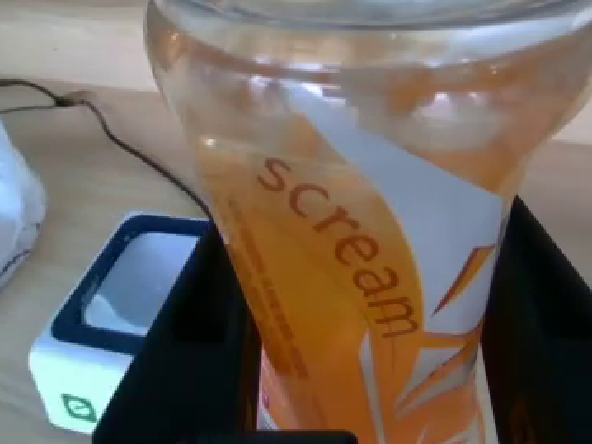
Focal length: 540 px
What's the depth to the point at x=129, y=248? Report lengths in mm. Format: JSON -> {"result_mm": 311}
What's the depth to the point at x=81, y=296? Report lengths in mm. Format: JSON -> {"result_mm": 290}
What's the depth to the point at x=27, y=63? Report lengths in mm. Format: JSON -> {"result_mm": 711}
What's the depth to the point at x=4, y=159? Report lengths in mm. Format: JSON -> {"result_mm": 443}
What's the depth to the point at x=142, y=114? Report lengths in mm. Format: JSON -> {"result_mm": 595}
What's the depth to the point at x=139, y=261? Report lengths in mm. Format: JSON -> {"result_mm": 302}
